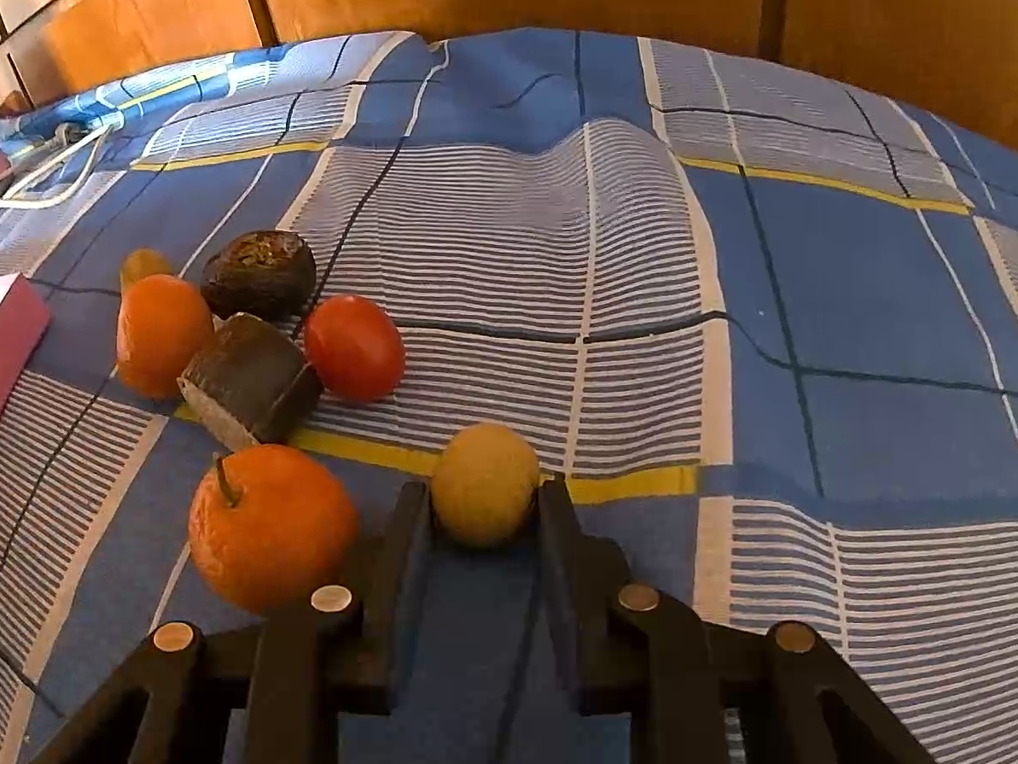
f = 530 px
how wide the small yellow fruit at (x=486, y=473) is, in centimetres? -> ~2.2 centimetres
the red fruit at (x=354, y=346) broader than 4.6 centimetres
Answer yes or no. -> no
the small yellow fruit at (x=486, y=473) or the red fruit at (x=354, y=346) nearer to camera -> the small yellow fruit
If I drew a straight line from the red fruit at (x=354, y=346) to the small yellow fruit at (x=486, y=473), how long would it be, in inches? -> ~2.0 inches
